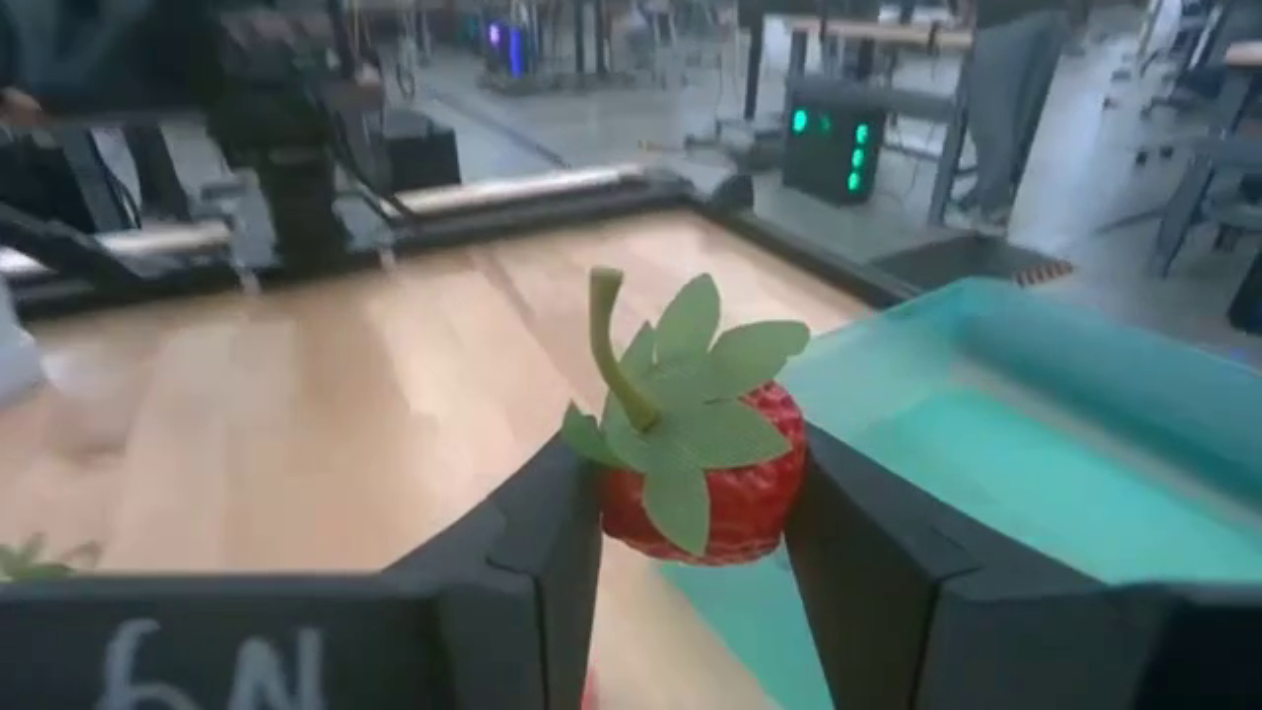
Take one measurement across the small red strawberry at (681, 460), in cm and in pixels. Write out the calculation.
Real size ≈ 4.5 cm
Endpoints: (666, 559), (709, 278)
Size in pixels = √((709 − 666)² + (559 − 278)²) = 284 px
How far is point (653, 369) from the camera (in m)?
0.101
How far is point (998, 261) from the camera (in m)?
2.768
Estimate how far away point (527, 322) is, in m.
0.469
